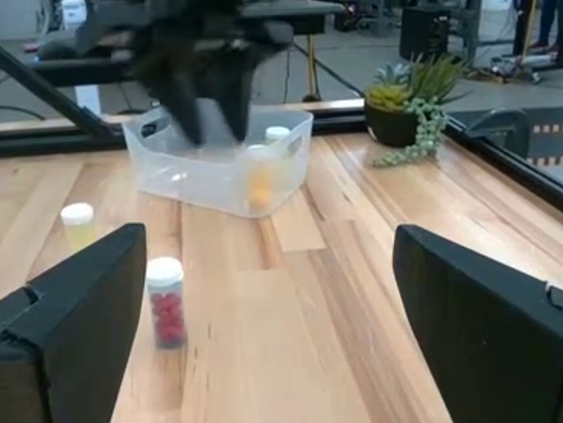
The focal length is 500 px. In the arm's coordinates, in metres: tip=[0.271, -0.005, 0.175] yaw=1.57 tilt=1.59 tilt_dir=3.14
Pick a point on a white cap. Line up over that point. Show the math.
White cap: at (75, 213)
Spot straight below the gripper: below the picture
Error right in the picture: about -0.147 m
Error up in the picture: about 0.284 m
Picture right, in the arm's axes = (cos(yaw), sin(yaw)) = (cos(1.57), sin(1.57)) = (0.001, 1.000)
Picture up, in the arm's axes = (-sin(yaw), cos(yaw)) = (-1.000, 0.001)
Move = error right * picture right + error up * picture up = -0.147 * (0.001, 1.000) + 0.284 * (-1.000, 0.001) = (-0.284, -0.147) m
Goal = tip + move = (0.271, -0.005) + (-0.284, -0.147) = (-0.013, -0.152) m
Distance to move = sqrt((-0.284)^2 + (-0.147)^2) = 0.320 m
Lined up before the move (within 0.02 m)? 0.320 >= 0.02, so no
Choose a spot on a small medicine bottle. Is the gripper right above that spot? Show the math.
Small medicine bottle: at (163, 271)
Spot straight below the gripper: below the picture
Error right in the picture: about -0.061 m
Error up in the picture: about 0.196 m
Picture right, in the arm's axes = (cos(yaw), sin(yaw)) = (cos(1.57), sin(1.57)) = (0.001, 1.000)
Picture up, in the arm's axes = (-sin(yaw), cos(yaw)) = (-1.000, 0.001)
Move = error right * picture right + error up * picture up = -0.061 * (0.001, 1.000) + 0.196 * (-1.000, 0.001) = (-0.196, -0.061) m
Goal = tip + move = (0.271, -0.005) + (-0.196, -0.061) = (0.075, -0.066) m
Distance to move = sqrt((-0.196)^2 + (-0.061)^2) = 0.205 m
Lined up (within 0.02 m)? 0.205 >= 0.02, so no
